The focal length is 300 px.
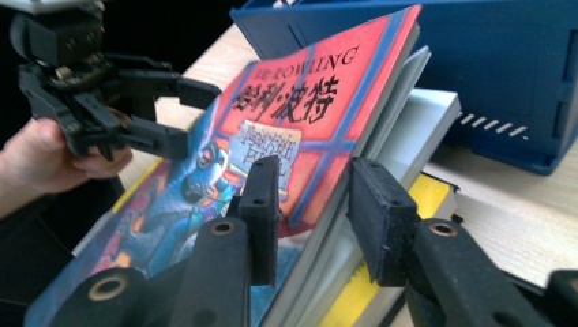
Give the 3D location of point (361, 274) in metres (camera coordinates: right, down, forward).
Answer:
(0.030, 0.046, 0.122)

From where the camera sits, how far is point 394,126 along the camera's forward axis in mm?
133

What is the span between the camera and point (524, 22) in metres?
0.110

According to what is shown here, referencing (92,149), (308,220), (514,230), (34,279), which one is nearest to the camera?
(308,220)

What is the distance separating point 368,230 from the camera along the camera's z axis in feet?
0.268

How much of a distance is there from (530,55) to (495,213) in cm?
8.0

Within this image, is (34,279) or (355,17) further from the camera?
(34,279)

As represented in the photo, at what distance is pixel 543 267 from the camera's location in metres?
0.133

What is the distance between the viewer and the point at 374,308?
0.124 meters

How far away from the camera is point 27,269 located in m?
0.381

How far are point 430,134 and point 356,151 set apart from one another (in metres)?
0.045

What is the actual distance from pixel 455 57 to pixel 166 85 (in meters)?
0.212

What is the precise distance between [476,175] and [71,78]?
280 millimetres

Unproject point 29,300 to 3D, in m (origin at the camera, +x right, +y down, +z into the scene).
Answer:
(-0.345, 0.183, 0.393)

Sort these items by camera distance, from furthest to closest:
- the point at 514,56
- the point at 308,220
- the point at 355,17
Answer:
the point at 355,17 > the point at 514,56 > the point at 308,220

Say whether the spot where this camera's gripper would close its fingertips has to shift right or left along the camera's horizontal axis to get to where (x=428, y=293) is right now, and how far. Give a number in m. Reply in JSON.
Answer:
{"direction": "right", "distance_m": 0.023}

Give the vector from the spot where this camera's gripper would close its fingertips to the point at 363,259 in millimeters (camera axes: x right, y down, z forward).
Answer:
(20, 31, 3)

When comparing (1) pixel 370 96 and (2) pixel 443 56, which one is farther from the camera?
(2) pixel 443 56

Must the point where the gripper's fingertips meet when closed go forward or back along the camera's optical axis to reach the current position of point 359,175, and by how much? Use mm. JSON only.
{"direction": "back", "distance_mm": 24}

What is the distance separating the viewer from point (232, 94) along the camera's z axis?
0.706 ft

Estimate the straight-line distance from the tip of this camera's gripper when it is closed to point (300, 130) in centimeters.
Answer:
3.5

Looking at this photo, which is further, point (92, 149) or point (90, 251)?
point (92, 149)

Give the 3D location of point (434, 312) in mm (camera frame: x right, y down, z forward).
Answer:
(32, 33, 65)

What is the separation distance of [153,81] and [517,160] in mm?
259

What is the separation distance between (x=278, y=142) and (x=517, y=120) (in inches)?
4.73

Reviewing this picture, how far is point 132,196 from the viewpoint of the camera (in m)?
0.219

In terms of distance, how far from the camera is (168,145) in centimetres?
19.3
